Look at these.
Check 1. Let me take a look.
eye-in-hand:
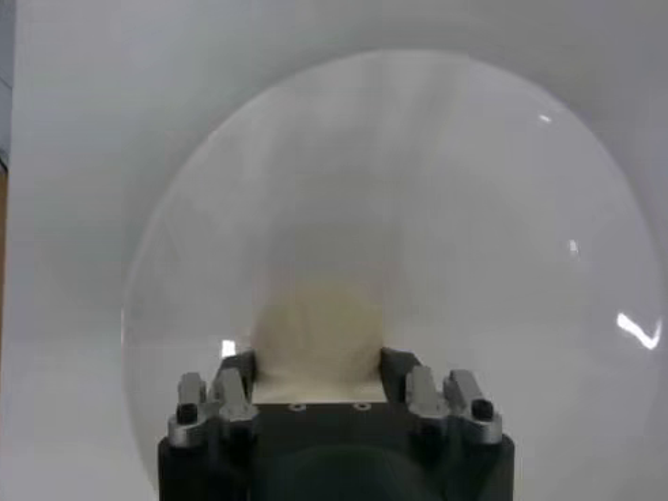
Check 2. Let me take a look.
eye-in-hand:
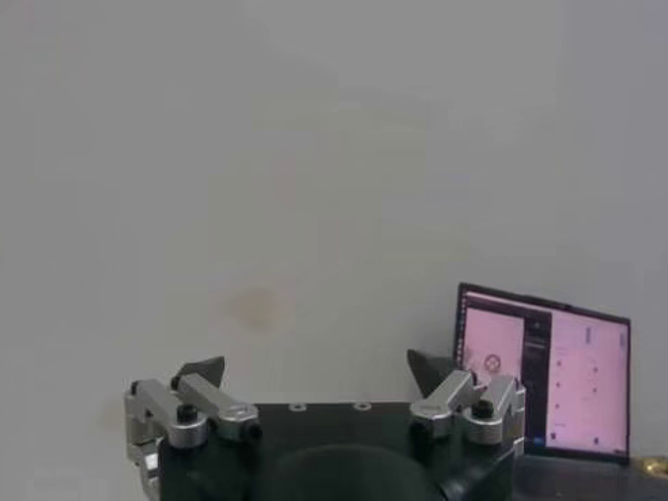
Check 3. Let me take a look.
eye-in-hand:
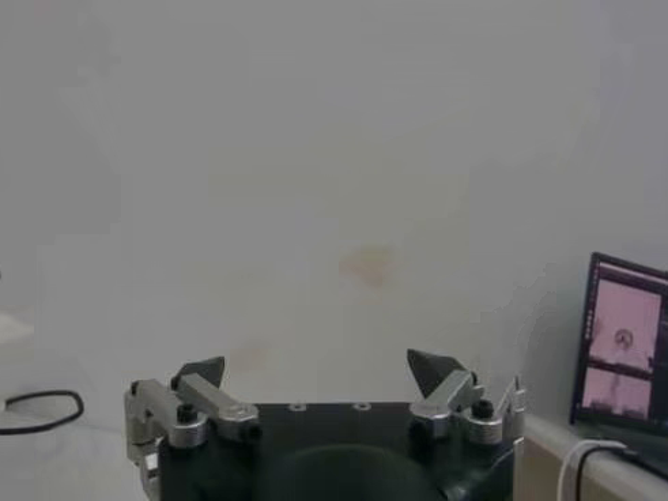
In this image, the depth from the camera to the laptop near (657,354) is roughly 71.1 centimetres.
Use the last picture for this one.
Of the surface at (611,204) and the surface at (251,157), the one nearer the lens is the surface at (251,157).
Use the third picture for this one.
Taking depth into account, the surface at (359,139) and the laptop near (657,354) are 55.5 centimetres apart.
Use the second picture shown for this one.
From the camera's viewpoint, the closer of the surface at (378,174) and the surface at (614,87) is the surface at (378,174).
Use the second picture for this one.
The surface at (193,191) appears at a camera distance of 66.7 centimetres.
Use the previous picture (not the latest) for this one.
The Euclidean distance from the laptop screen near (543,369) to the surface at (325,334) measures 35.8 centimetres.
